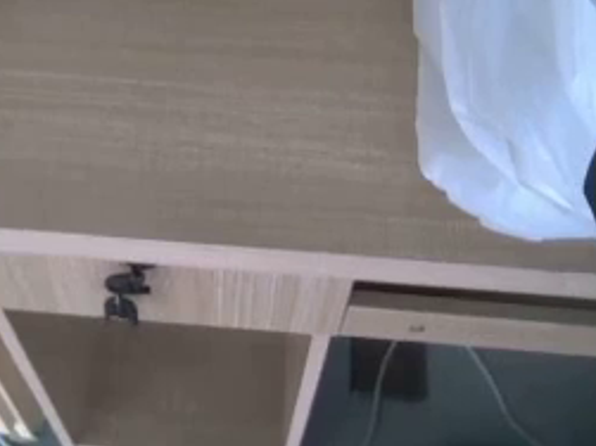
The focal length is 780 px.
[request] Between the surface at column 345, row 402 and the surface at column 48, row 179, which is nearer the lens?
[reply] The surface at column 48, row 179.
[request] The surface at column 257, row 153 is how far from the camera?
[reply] 19.6 in.
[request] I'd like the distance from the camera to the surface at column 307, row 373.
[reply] 27.6 in.
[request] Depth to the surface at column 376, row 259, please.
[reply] 18.3 in.
